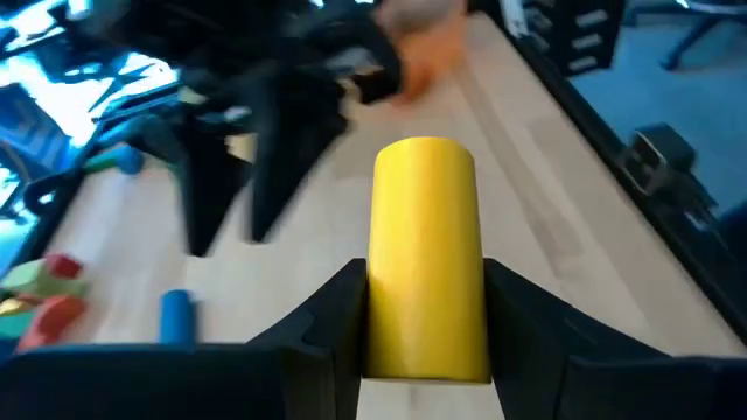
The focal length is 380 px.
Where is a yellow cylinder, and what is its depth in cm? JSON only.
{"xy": [426, 296], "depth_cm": 8.4}
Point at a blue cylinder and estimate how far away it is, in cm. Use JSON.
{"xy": [177, 333], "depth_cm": 35.5}
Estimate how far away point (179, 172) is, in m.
0.21
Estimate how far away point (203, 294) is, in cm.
40.6
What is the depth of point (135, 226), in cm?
50.8
